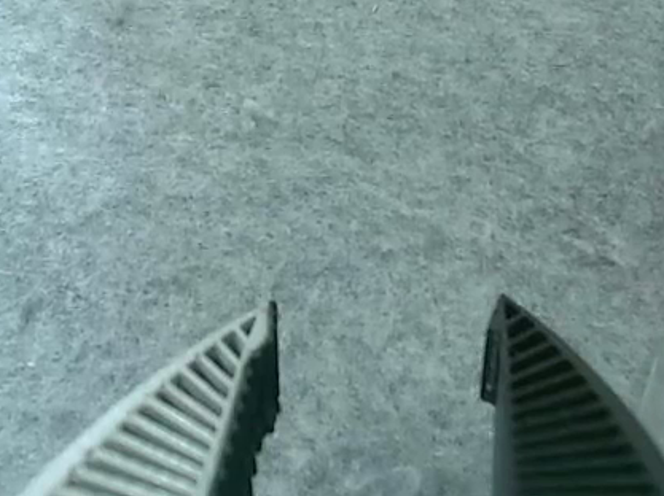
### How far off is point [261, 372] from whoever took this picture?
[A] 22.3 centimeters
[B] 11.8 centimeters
B

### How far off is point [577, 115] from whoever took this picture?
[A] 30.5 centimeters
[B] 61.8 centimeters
A

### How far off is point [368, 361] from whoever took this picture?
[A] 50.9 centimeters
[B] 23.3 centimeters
B

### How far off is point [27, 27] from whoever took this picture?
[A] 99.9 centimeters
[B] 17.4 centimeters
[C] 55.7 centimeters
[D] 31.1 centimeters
D

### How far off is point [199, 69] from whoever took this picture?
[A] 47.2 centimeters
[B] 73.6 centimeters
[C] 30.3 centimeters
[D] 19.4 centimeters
C

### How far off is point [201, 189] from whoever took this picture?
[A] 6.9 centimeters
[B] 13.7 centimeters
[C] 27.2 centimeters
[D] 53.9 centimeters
C

